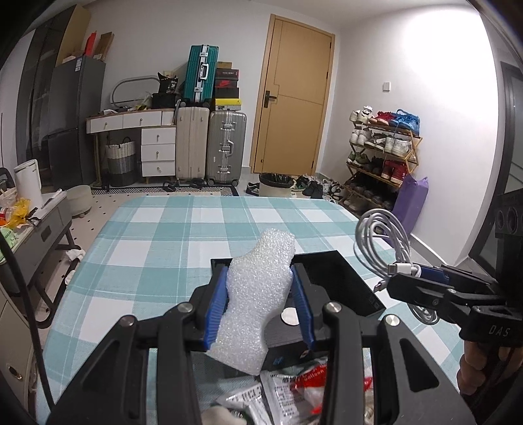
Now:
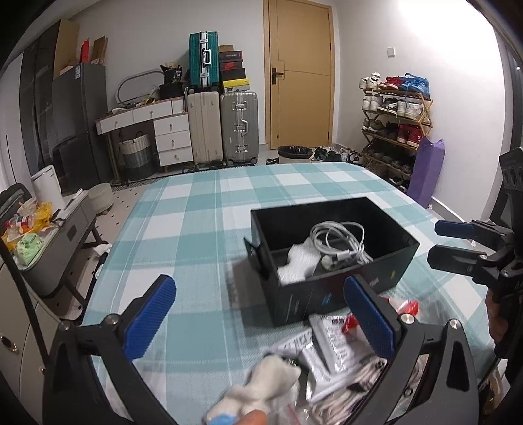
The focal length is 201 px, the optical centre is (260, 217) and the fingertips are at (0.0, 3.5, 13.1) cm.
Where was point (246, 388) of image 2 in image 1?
out of view
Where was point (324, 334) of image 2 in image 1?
[272, 391]
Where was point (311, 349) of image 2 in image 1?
[259, 402]
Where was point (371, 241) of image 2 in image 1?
[337, 295]
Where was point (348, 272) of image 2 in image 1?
[300, 342]
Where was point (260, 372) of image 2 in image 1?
[206, 421]
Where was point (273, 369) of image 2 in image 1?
[218, 419]
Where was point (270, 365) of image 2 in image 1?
[216, 416]
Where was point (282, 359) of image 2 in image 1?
[228, 410]
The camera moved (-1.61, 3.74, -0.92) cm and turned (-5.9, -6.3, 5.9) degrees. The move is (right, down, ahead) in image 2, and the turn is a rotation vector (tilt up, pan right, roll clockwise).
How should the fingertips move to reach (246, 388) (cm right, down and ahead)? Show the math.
Match in image 1: out of view, so can't triangulate
Depth: about 11.7 cm
Right of the camera: about -1.1 cm
Down from the camera: about 13.6 cm
From the fingertips = (right, down, depth) - fingertips = (-1.1, 13.6, 11.7) - (0.0, 3.5, 13.1) = (-1.1, 10.1, -1.4) cm
Between the fingers? no
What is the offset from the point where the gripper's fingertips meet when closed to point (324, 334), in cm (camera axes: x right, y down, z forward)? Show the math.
Match in image 1: (272, 391)
Lens distortion: too large to triangulate
Depth: about 15.8 cm
Right of the camera: about 5.9 cm
Down from the camera: about 10.9 cm
From the fingertips = (right, down, depth) - fingertips = (5.9, 10.9, 15.8) - (0.0, 3.5, 13.1) = (5.9, 7.4, 2.7) cm
Between the fingers? no
